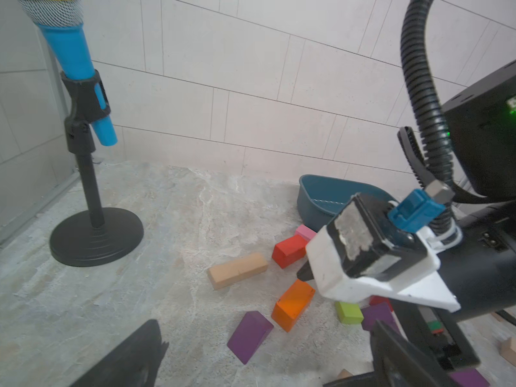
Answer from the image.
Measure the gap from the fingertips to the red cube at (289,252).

10.9 inches

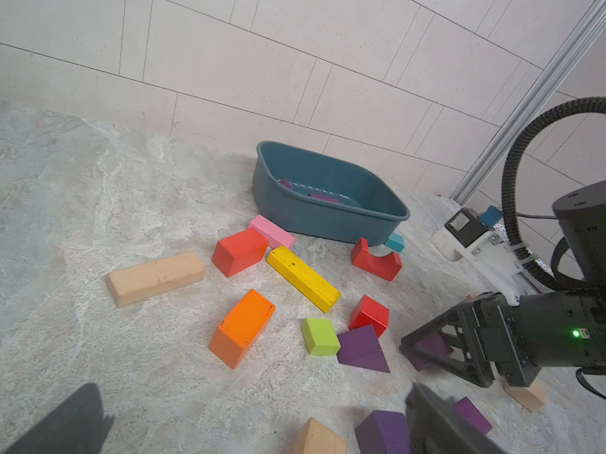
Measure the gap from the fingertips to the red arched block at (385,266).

16.7 inches

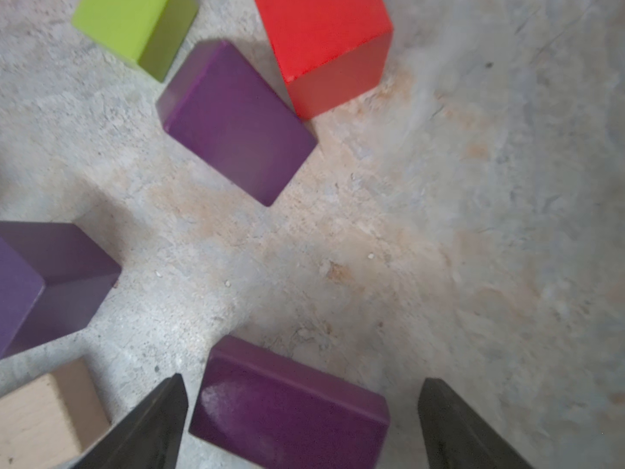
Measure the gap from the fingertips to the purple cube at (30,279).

3.5 inches

